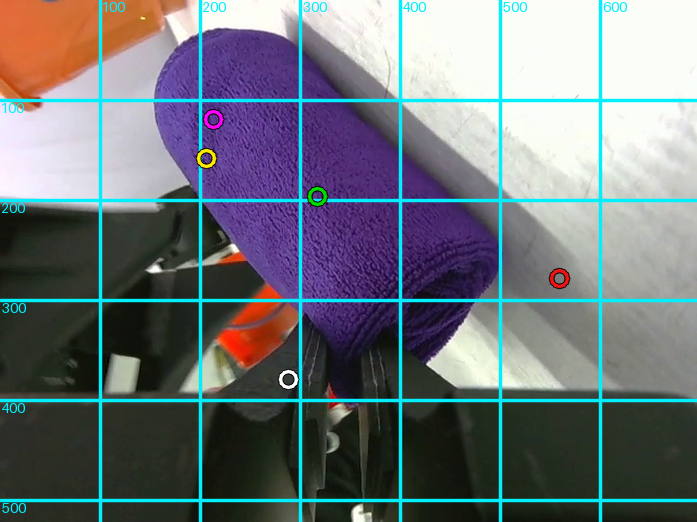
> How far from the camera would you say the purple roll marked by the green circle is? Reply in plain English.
It's about 12.1 cm away.
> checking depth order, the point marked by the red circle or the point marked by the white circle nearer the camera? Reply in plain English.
The point marked by the white circle is in front.
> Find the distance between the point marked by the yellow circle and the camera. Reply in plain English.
Roughly 15.1 cm.
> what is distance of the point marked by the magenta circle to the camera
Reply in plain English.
I'd estimate 15.0 cm.
